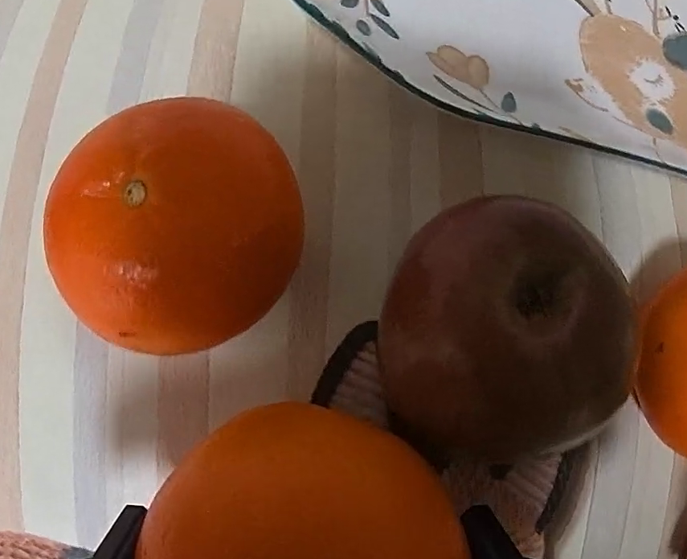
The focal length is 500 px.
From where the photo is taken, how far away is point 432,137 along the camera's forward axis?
15.3 cm

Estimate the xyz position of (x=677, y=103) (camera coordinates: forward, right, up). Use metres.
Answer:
(0.158, 0.135, 0.079)

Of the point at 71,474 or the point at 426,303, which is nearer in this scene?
the point at 426,303

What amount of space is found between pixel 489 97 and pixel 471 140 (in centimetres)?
1.7

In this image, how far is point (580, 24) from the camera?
0.527ft

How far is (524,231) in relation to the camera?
0.09 metres

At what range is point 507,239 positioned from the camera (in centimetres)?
9.2

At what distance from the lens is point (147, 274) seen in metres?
0.10

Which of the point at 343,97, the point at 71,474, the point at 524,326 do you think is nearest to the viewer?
the point at 524,326

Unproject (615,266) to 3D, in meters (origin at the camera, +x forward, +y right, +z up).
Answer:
(0.098, 0.060, 0.005)

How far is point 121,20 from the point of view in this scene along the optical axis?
15.6 cm

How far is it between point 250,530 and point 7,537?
0.381 feet

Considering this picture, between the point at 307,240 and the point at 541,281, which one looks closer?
the point at 541,281

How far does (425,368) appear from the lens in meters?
0.10

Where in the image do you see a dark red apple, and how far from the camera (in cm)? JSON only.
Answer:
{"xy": [502, 322], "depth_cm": 8.8}

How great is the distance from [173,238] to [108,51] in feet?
0.36

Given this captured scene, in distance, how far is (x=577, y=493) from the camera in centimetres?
13.6

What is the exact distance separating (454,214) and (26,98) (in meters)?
0.16
